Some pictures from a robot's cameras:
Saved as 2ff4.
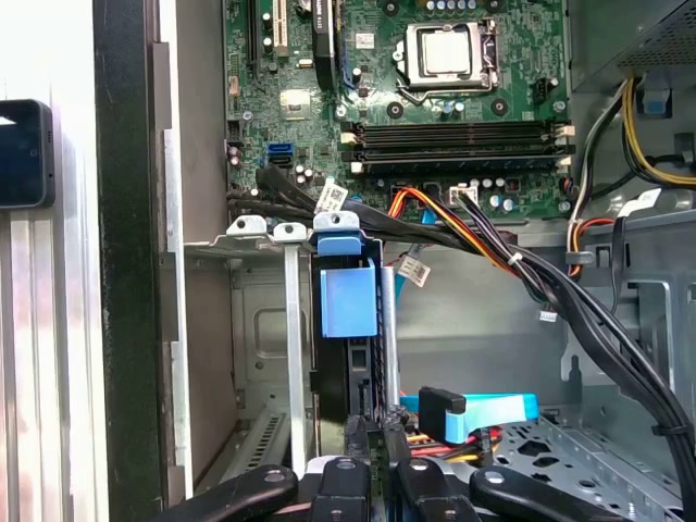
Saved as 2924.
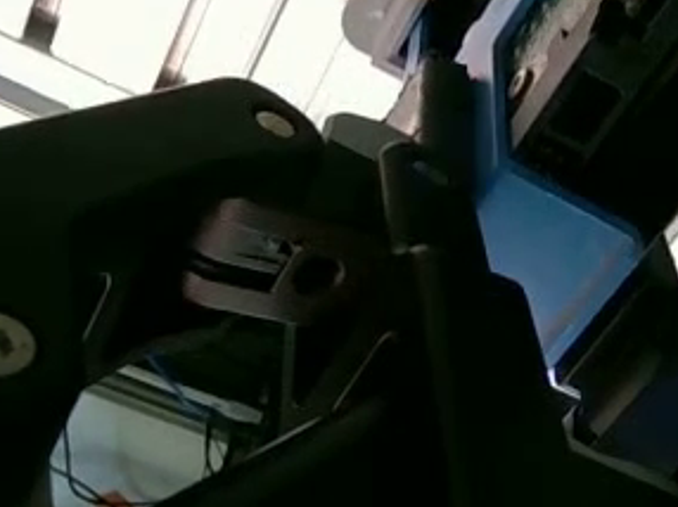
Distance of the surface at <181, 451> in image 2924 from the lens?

136.2 centimeters

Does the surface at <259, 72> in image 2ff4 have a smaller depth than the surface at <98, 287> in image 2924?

no

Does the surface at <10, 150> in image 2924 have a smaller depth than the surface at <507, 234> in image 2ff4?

yes

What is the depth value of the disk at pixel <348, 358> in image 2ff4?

17.0 centimeters

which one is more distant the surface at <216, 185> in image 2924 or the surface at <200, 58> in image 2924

the surface at <200, 58> in image 2924

